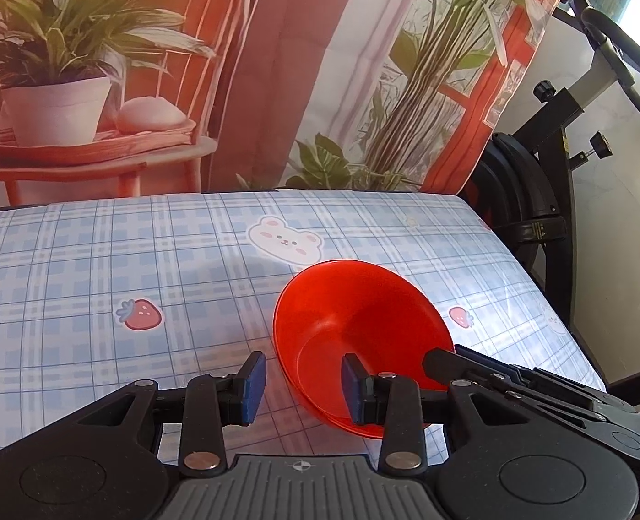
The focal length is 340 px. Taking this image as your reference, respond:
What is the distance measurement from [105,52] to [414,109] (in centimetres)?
42.7

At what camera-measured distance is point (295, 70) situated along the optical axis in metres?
0.37

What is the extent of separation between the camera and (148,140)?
359 mm

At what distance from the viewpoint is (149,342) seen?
0.590 ft

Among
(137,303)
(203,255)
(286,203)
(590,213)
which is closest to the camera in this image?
(137,303)

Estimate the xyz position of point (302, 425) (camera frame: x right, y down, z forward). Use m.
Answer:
(-0.009, 0.093, 0.177)

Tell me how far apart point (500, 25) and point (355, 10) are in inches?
9.97

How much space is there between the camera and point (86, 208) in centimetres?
23.5

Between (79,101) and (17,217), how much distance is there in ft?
0.51

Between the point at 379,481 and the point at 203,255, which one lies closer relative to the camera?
the point at 379,481

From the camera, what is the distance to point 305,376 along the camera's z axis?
0.635 feet

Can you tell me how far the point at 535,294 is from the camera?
368 millimetres

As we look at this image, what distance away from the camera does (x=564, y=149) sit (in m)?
0.52

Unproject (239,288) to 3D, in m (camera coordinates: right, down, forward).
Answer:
(-0.055, 0.019, 0.230)

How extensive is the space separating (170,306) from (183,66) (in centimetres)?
27.2

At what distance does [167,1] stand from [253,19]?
0.10 meters

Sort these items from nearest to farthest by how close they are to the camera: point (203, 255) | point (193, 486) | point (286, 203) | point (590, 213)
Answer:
point (193, 486) → point (203, 255) → point (286, 203) → point (590, 213)

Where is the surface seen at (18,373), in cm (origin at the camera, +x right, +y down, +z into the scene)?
(-17.2, 6.3, 13.0)

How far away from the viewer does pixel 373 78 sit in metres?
0.41

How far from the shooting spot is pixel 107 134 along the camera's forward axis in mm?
322

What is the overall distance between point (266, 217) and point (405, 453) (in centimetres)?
25.3

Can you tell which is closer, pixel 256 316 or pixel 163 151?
pixel 256 316

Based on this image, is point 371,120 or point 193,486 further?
point 371,120
